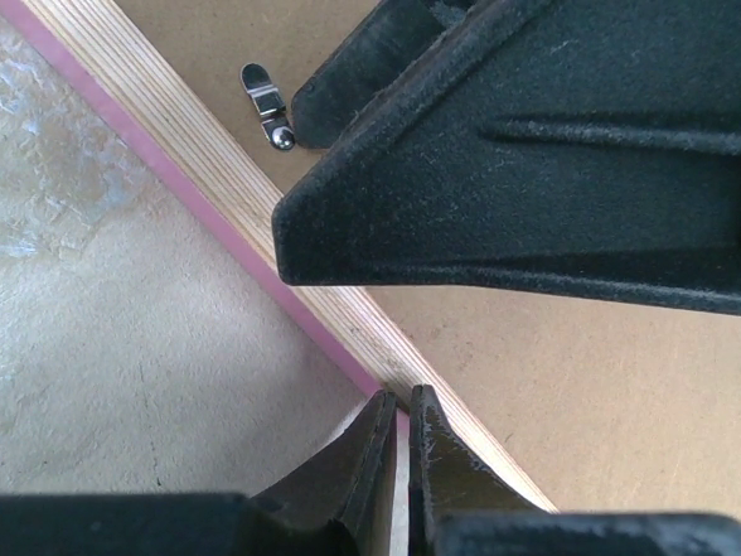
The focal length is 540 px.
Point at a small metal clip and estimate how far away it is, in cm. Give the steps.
Pixel: (257, 82)
Endpoints: (249, 63), (288, 149)
Size in the image = sqrt((288 - 249)**2 + (149 - 63)**2) = 94 px
Physical size ~ 2.4 cm
Depth = focal length * physical size / size in the image = 540 * 2.4 / 94 = 13.8 cm
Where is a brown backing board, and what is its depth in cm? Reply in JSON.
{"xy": [658, 409], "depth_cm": 22.2}
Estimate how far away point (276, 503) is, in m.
0.073
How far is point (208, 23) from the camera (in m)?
0.143
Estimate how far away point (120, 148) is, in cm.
13.2
